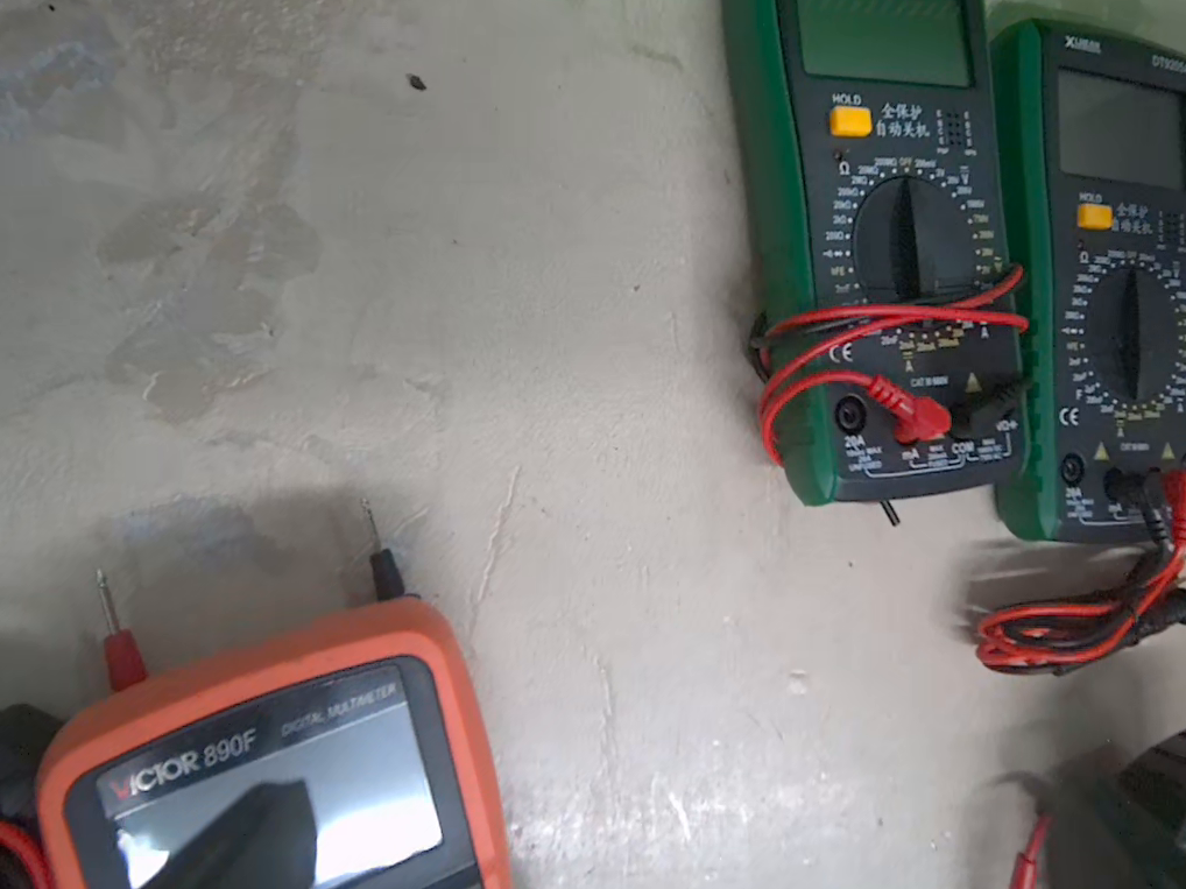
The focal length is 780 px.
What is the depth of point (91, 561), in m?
0.184
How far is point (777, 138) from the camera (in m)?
0.225
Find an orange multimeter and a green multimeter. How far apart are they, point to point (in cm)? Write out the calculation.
Orange multimeter: at (345, 712), depth ≈ 16.2 cm
Green multimeter: at (1099, 100), depth ≈ 26.9 cm
Difference in the image plane ≈ 26.3 cm
Depth difference = 26.9 - 16.2 = 10.7 cm
Total distance = √(difference in the image plane² + depth difference²) = √(26.3² + 10.7²) = 28.4 cm
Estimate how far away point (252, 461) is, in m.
0.197
